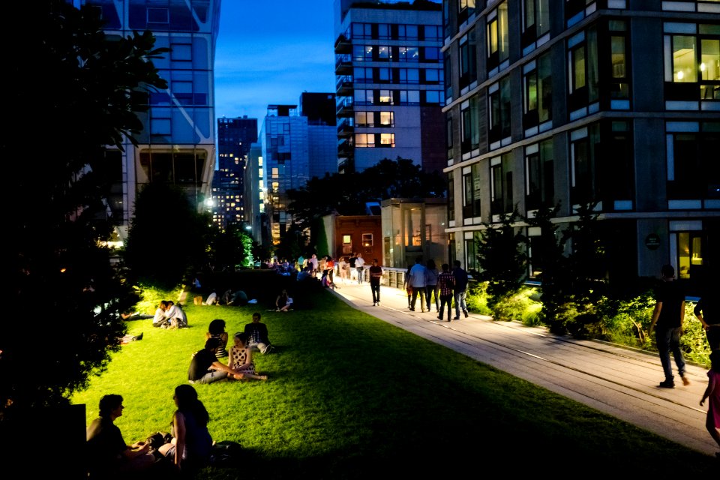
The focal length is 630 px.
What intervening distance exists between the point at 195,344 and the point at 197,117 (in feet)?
118

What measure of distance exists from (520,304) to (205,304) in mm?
15782

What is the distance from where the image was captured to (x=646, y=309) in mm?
14391

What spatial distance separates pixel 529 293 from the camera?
20.6 metres

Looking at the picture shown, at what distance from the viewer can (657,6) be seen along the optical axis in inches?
933

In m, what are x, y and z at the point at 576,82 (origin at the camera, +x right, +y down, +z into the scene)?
(8.68, -6.34, 25.17)

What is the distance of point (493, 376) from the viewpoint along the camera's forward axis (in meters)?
11.9

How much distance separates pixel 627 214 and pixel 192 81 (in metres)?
37.1

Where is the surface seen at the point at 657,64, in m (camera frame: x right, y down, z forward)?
(11.36, -6.69, 23.97)

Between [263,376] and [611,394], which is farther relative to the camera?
[263,376]

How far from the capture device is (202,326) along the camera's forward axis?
21703mm

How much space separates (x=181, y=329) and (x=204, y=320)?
2.63 m

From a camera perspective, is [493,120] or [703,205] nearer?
[703,205]

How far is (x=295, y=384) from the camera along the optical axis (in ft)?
38.7

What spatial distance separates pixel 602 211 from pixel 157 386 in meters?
17.9

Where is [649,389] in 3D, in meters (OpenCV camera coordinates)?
(4.78, 2.47, 10.38)

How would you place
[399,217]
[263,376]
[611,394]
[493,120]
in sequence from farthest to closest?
[399,217] → [493,120] → [263,376] → [611,394]

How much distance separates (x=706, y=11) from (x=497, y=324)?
1521cm

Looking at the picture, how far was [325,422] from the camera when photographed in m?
9.09

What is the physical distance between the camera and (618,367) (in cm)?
1225

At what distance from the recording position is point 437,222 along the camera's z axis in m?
50.2

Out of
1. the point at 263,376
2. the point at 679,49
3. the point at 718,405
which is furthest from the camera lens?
the point at 679,49

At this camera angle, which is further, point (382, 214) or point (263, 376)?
point (382, 214)
